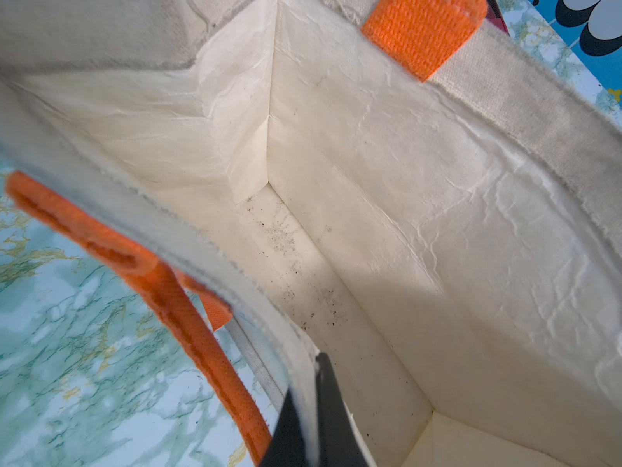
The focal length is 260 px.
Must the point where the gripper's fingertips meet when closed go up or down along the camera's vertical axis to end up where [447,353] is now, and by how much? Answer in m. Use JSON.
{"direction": "down", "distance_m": 0.050}

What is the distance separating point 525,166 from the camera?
0.421ft

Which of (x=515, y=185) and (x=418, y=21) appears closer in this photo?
(x=418, y=21)

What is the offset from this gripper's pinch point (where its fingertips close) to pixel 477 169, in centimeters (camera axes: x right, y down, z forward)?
(9.2, -7.8, 4.5)

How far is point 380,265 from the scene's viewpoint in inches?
9.44

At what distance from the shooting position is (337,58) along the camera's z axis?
146 millimetres

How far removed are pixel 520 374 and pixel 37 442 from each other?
0.384 metres

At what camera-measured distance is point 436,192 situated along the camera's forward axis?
166 mm

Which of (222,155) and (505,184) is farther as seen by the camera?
(222,155)

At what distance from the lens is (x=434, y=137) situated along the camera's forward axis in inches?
5.77

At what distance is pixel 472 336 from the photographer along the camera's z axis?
20.1 centimetres

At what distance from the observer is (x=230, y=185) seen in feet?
0.821

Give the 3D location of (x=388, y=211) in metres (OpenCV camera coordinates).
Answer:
(0.060, -0.017, 0.203)

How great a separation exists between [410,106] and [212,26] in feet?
0.344

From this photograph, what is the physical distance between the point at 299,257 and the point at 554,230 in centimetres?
22.2

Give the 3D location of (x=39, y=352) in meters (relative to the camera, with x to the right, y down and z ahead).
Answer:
(-0.250, 0.102, 0.239)

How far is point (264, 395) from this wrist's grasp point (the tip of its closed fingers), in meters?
0.209

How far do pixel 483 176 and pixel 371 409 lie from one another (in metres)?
0.247

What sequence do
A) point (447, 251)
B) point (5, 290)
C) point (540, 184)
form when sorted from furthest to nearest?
point (5, 290) > point (447, 251) > point (540, 184)

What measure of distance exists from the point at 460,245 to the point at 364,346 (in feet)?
0.554

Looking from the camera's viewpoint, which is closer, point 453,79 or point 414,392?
point 453,79

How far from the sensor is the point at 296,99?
0.617 feet

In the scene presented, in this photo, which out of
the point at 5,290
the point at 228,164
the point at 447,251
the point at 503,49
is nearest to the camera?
the point at 503,49

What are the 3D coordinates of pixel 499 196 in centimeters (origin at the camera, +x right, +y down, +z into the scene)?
(10.1, -1.9, 14.3)

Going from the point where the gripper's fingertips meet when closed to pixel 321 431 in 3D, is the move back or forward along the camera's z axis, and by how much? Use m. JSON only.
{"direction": "back", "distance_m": 0.032}

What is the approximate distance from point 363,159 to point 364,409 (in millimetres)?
241

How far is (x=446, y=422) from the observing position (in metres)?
0.271
